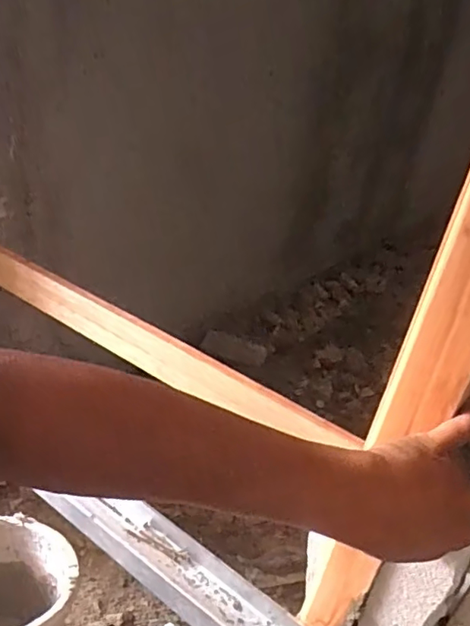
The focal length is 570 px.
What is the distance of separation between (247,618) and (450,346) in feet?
1.210

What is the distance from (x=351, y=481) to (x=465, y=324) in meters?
0.124

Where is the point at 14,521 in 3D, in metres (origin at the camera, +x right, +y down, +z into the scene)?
(-0.331, 0.310, 0.786)

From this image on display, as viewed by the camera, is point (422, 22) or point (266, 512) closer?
point (266, 512)

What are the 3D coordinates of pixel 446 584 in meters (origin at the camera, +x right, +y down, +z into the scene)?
(0.169, 0.216, 0.433)

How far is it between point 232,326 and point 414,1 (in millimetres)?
912

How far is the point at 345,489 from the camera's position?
32.5 centimetres

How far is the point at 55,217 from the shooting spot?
1434 mm

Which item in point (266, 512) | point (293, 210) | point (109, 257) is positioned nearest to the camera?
point (266, 512)

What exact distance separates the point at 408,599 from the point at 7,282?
2.309 ft

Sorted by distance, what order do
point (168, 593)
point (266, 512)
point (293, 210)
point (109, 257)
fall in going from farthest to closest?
1. point (293, 210)
2. point (109, 257)
3. point (168, 593)
4. point (266, 512)

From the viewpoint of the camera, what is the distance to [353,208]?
1958 millimetres

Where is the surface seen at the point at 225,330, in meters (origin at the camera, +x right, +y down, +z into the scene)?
(-0.033, 0.063, 1.708)

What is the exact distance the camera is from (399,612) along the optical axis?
0.467 metres

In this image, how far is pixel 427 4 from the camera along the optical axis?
161.8cm

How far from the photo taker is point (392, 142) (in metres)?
1.784

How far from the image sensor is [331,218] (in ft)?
6.483

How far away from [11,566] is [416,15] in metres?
1.536

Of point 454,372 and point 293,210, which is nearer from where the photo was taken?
point 454,372

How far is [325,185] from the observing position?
6.214 ft

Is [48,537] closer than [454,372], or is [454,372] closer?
[454,372]

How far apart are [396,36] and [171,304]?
0.855 m

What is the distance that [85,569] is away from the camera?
915 millimetres
